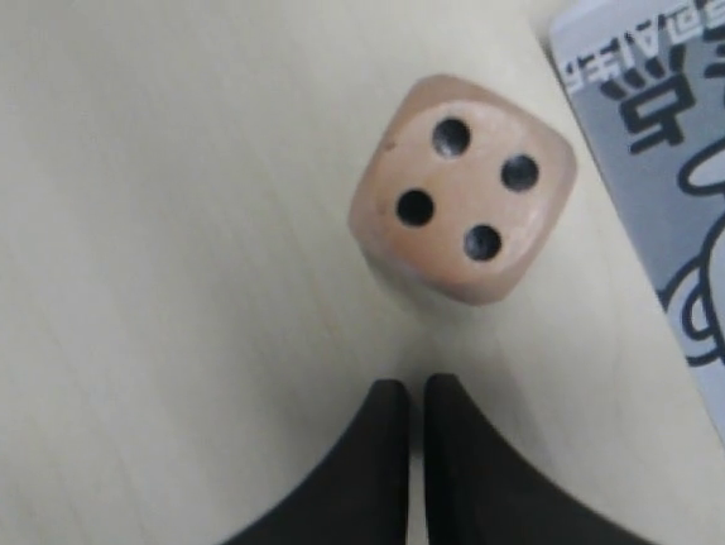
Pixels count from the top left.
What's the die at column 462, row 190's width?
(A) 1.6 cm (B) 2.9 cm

B

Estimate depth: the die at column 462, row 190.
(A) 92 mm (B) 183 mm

A

